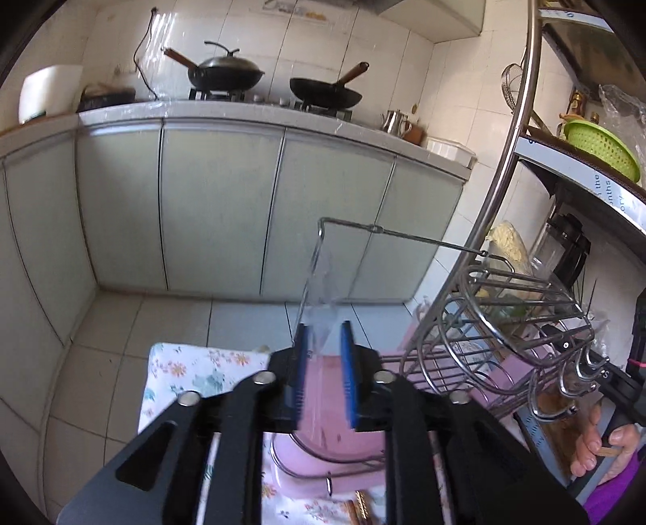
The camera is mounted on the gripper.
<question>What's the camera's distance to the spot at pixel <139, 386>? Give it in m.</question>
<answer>0.567</answer>
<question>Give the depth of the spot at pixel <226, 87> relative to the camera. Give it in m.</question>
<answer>0.724</answer>
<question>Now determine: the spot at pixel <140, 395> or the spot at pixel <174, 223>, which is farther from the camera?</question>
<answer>spot at pixel <174, 223></answer>
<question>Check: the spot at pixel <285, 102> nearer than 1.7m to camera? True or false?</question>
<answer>true</answer>
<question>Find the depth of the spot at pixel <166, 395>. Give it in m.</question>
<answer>0.208</answer>
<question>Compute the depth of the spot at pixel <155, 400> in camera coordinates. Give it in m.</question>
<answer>0.197</answer>
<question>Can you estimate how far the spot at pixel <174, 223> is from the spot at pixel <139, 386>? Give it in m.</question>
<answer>0.562</answer>
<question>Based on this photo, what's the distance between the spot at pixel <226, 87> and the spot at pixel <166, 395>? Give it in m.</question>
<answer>1.005</answer>
